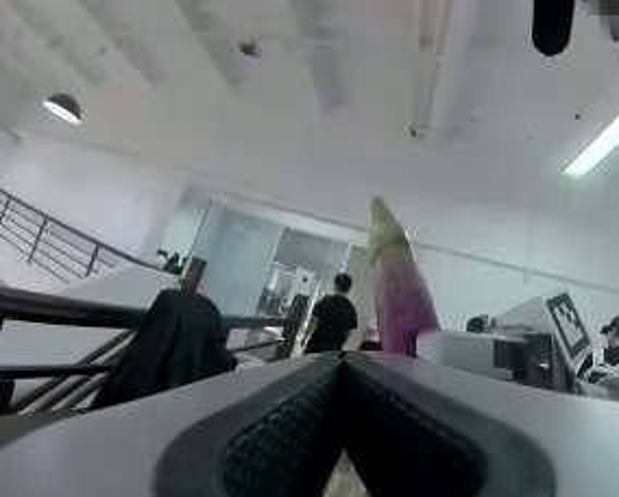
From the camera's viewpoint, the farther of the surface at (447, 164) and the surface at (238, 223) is the surface at (238, 223).
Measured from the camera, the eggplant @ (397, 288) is 0.7 ft away.
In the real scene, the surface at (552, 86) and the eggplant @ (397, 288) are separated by 10.2 ft, point to point.
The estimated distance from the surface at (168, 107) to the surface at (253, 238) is 8.3 ft.
